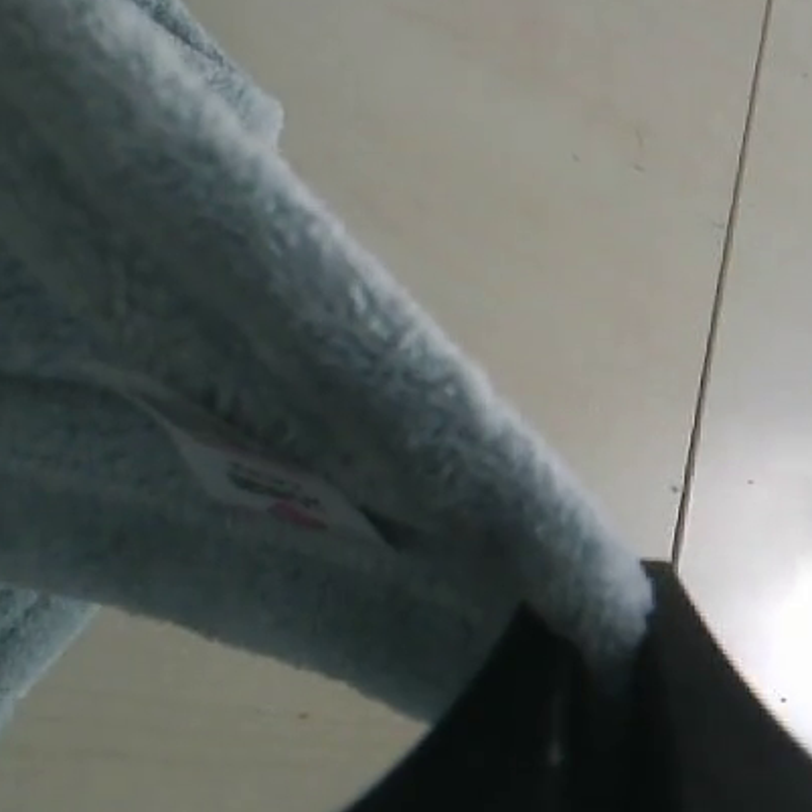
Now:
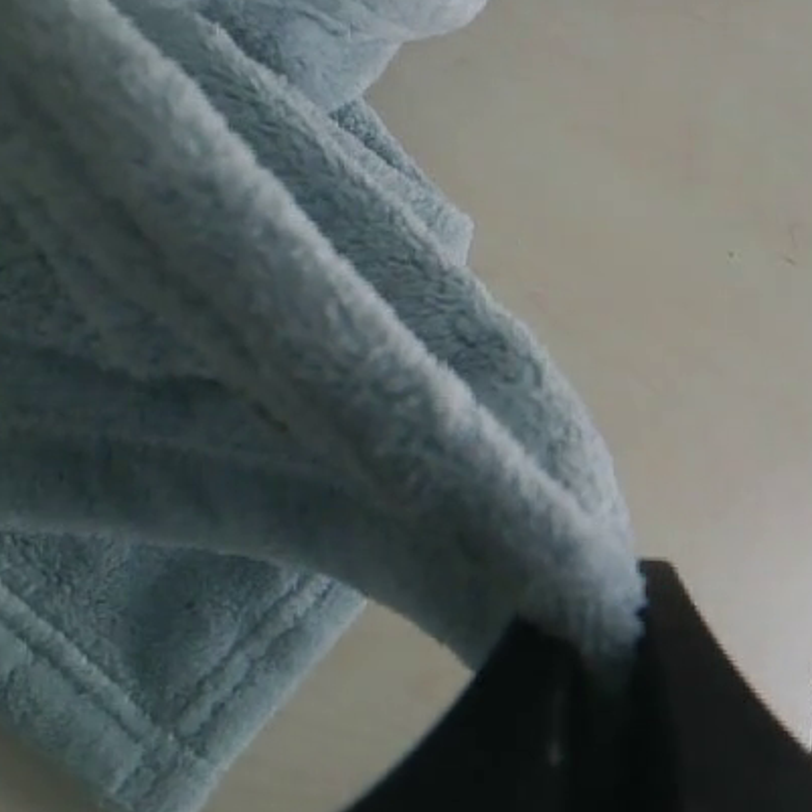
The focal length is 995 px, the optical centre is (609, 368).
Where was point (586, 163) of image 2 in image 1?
[415, 55]
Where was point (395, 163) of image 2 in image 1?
[193, 41]
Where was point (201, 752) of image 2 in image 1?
out of view
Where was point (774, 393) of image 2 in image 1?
[619, 303]
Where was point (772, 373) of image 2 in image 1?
[617, 282]
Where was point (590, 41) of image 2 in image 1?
out of view
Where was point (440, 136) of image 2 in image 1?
[247, 18]
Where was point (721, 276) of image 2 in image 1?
[564, 181]
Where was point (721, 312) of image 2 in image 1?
[565, 219]
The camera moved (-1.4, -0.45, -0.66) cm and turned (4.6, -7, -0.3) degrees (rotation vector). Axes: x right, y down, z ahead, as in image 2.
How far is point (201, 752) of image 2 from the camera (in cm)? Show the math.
Match in image 1: out of view, so can't triangulate
Depth by eye: about 24.9 cm
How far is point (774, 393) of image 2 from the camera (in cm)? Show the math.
Match in image 1: (619, 303)
Lens distortion: small
With the camera's turn undone = (619, 303) rotated by (-4.6, 7, 0.3) degrees = (741, 383)
Parallax in x = 741 - 774 = -33 px
Pixels from centre = 741 - 609 = 132 px
Depth = (focal length * move right - pixels from centre * move ahead) / parallax = (995 * (-1.4) - 132 * (-0.66)) / (-33) = (-1393 - (-87.12)) / (-33) = -1305.88 / (-33) = 39.6 cm
